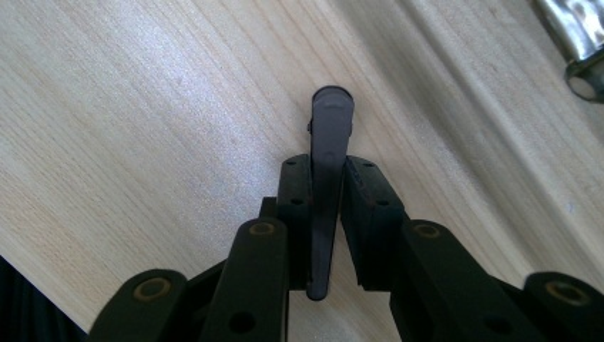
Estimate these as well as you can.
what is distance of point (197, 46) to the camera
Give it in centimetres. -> 10.1 cm
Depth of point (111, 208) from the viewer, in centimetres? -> 11.6 cm
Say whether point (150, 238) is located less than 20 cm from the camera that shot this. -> Yes
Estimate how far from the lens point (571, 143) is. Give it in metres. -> 0.103 m
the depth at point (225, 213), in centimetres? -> 11.4 cm
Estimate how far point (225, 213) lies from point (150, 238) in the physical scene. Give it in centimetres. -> 3.2 cm
